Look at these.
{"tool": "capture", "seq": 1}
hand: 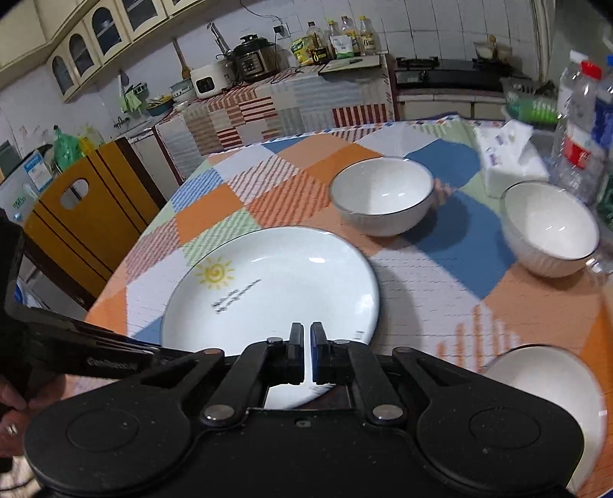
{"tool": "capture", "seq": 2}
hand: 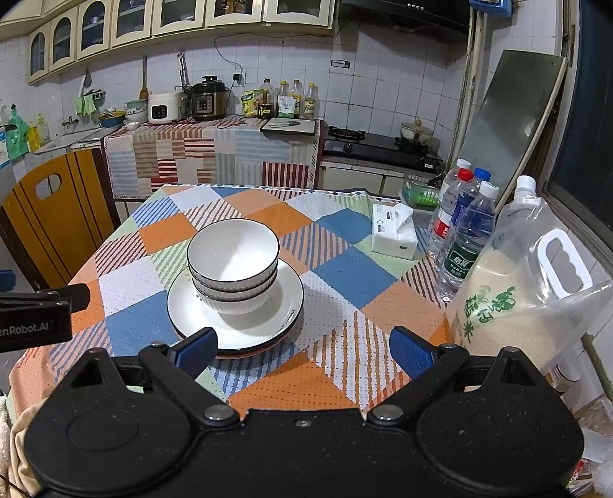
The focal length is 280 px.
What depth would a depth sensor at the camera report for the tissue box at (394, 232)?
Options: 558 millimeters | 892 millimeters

558 millimeters

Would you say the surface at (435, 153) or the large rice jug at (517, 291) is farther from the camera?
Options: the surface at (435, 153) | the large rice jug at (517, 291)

the surface at (435, 153)

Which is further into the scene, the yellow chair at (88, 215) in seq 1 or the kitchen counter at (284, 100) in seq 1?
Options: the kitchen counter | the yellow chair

the kitchen counter

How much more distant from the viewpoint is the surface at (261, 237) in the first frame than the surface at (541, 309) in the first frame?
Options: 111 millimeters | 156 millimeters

111 millimeters

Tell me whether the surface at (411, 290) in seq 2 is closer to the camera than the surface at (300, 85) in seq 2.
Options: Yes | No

Yes

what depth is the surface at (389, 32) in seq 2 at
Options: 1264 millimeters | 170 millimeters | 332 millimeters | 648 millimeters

1264 millimeters

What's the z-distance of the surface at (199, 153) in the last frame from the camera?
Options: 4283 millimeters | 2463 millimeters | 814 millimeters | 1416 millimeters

1416 millimeters

